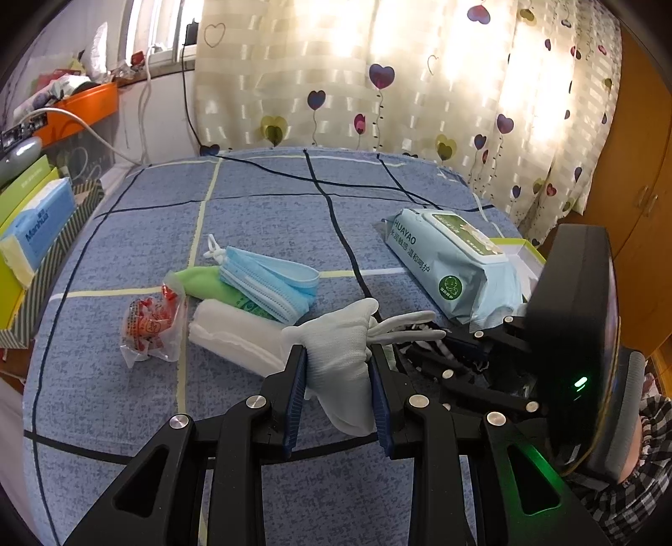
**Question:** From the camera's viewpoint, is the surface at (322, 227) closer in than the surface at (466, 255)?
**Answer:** no

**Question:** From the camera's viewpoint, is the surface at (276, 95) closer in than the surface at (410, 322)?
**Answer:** no

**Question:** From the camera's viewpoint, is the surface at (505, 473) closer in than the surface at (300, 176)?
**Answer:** yes

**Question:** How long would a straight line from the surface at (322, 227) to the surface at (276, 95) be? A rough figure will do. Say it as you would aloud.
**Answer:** three hundred twenty-three millimetres

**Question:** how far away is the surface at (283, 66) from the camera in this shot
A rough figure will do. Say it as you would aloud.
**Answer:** three hundred forty-six millimetres

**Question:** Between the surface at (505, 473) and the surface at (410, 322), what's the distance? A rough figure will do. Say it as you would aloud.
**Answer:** ninety-two millimetres

